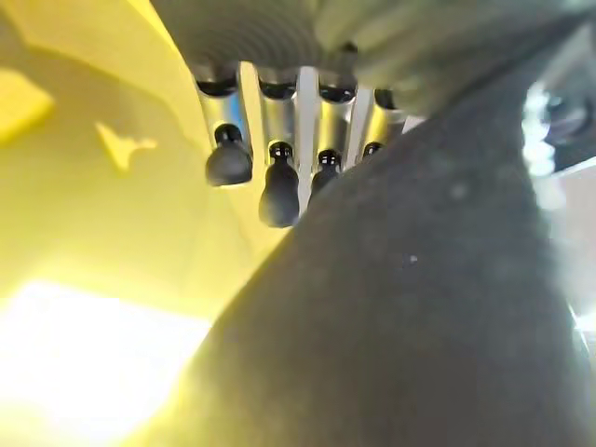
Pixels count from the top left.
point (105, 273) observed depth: 4.2 inches
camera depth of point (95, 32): 3.9 inches
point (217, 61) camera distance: 2.2 inches
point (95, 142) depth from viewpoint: 4.0 inches
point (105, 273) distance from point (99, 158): 1.6 inches
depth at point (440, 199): 1.5 inches
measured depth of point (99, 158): 4.0 inches
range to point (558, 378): 1.0 inches
